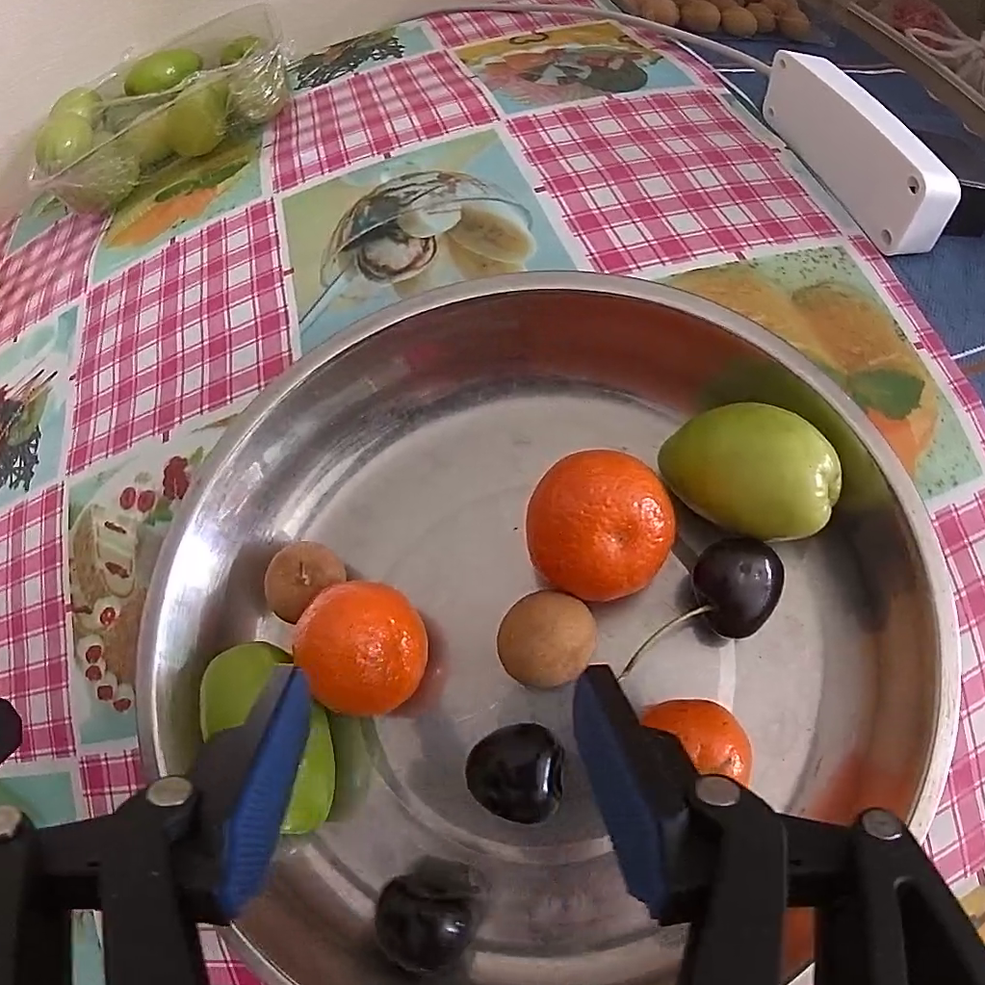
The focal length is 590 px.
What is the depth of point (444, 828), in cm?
15.5
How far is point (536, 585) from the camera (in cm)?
17.2
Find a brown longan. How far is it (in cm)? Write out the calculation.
Pixel: (549, 628)
Edges: (524, 683), (568, 595)
Span in the image = sqrt((568 - 524)^2 + (683 - 595)^2) = 98 px
Actual span: about 2.6 cm
Depth = focal length * actual span / span in the image = 590 * 2.6 / 98 = 15.7 cm
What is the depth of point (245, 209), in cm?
26.1
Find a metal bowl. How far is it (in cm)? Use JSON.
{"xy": [404, 445], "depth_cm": 19.4}
